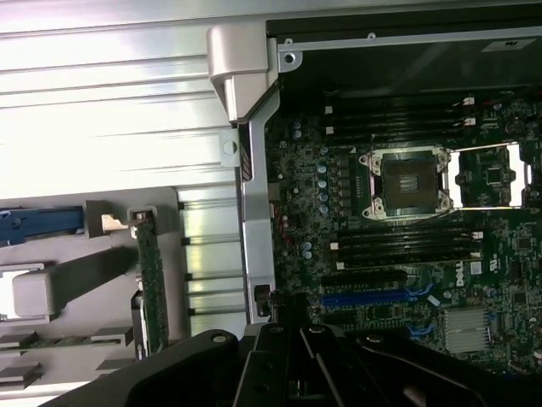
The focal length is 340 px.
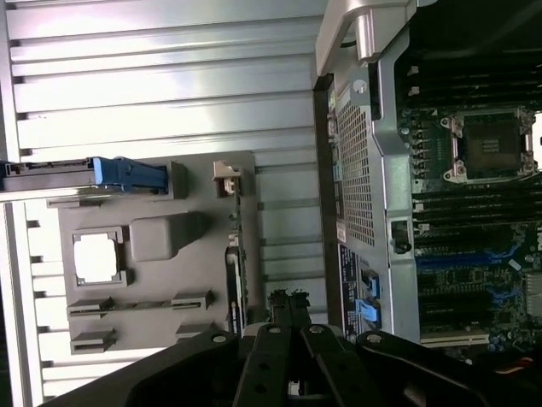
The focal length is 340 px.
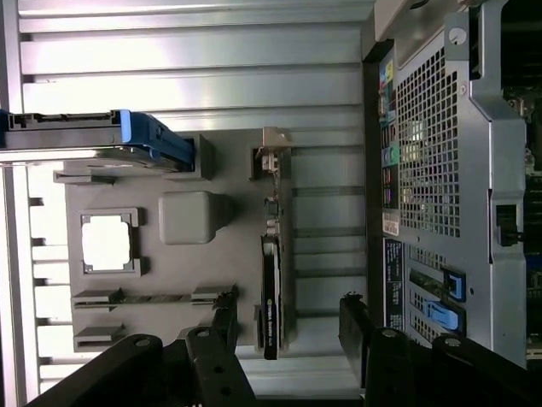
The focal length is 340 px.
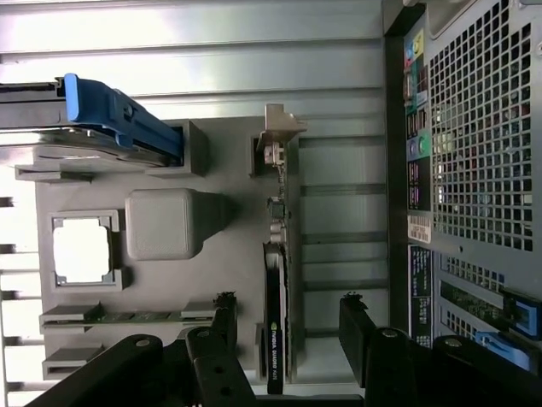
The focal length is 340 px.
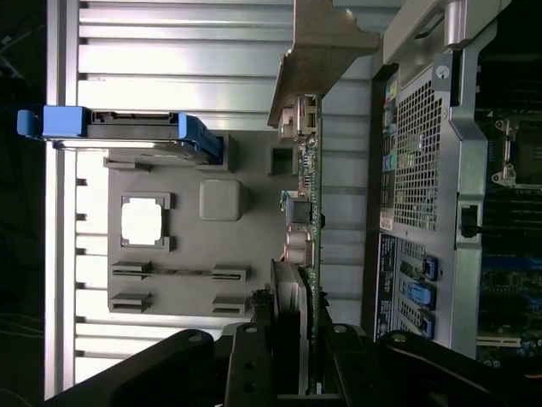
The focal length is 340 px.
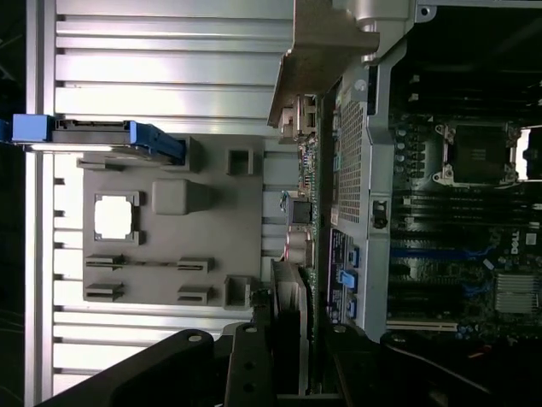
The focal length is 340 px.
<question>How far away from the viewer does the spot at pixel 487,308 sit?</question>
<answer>38.9 centimeters</answer>
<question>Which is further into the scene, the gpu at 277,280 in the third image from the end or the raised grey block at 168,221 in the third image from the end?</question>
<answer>the gpu</answer>
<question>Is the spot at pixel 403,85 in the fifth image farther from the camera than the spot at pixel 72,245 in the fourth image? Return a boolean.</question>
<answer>true</answer>
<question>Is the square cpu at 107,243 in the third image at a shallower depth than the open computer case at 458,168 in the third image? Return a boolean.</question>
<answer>false</answer>
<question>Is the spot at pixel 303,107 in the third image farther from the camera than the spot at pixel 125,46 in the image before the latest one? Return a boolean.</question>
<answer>false</answer>
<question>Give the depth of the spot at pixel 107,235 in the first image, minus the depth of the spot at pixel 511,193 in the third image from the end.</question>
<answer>21.9 centimeters</answer>
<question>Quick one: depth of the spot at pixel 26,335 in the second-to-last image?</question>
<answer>128.5 centimeters</answer>
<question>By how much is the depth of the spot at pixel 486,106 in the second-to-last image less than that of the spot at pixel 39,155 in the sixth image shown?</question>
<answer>6.5 centimeters</answer>
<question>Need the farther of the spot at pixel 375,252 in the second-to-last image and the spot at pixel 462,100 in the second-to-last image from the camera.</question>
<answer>the spot at pixel 375,252 in the second-to-last image</answer>
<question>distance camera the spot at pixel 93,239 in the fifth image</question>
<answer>38.7 centimeters</answer>
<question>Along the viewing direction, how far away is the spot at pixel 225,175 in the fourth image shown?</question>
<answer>27.3 centimeters</answer>
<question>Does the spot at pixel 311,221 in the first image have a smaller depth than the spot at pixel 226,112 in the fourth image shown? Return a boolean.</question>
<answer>false</answer>
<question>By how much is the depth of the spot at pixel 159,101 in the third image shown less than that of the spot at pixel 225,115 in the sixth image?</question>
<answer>8.2 centimeters</answer>
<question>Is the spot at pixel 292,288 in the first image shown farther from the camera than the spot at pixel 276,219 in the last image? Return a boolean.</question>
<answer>false</answer>
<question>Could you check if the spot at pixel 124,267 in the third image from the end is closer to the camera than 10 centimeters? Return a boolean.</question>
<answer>false</answer>
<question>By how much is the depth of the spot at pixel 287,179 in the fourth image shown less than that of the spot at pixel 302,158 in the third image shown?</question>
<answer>13.0 centimeters</answer>
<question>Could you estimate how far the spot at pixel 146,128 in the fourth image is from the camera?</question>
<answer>17.4 centimeters</answer>
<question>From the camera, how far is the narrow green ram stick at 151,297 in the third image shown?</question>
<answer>31.3 centimeters</answer>
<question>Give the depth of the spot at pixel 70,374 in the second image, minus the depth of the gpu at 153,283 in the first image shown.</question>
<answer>6.8 centimeters</answer>
